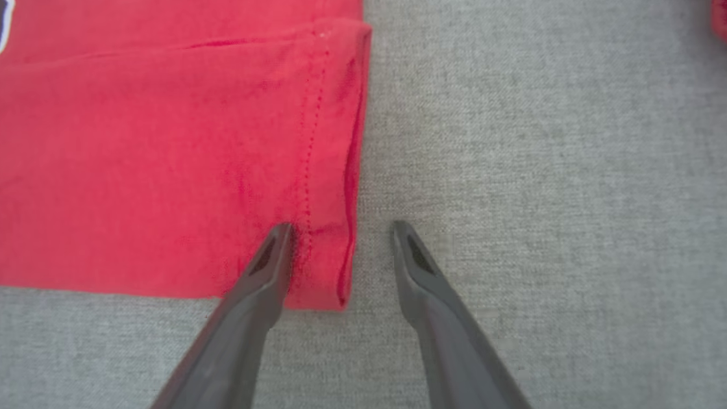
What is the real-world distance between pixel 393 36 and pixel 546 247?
85 millimetres

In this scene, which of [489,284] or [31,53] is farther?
[31,53]

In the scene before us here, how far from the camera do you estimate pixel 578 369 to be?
0.090 metres

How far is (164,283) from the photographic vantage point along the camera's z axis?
0.103 meters

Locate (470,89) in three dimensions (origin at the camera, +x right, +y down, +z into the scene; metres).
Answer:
(0.035, -0.037, 0.107)

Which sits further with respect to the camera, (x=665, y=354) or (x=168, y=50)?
(x=168, y=50)

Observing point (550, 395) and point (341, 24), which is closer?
point (550, 395)

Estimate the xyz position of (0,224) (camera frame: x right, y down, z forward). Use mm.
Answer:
(-135, 7, 108)

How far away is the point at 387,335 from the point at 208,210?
0.072 m

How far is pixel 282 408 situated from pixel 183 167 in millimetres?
86

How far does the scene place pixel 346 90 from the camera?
0.106 metres

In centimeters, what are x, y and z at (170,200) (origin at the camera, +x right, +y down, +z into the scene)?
(-6.6, -0.2, 10.7)

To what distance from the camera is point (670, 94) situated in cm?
10.3

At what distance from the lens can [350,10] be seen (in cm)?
11.2

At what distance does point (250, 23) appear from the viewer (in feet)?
0.379

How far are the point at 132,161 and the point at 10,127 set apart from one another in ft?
0.181

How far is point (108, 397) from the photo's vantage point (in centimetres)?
9.6

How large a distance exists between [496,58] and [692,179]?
7.1 centimetres

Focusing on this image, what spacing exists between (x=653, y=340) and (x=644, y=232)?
0.104 feet

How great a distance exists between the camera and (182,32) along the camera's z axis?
0.383ft

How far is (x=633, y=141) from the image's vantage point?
0.330 ft
